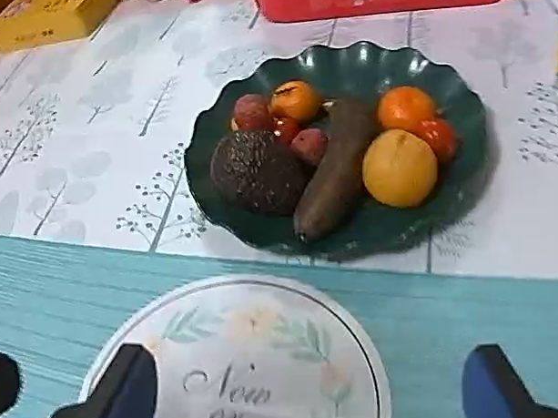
<question>The left gripper takes the yellow fruit at (400, 165) and the right gripper takes the green plate at (364, 70), both held across their width. Which gripper is closed further, right arm or left arm?</question>
<answer>left arm</answer>
<question>Placing ten identical items end to end, which would make the shorter row: ten of the yellow fruit at (400, 165) or the green plate at (364, 70)?</question>
<answer>the yellow fruit</answer>
<question>To tow the green plate at (364, 70) further from the centre of the photo, which side of it should the rope be tied to, left or right?</question>
<answer>right</answer>
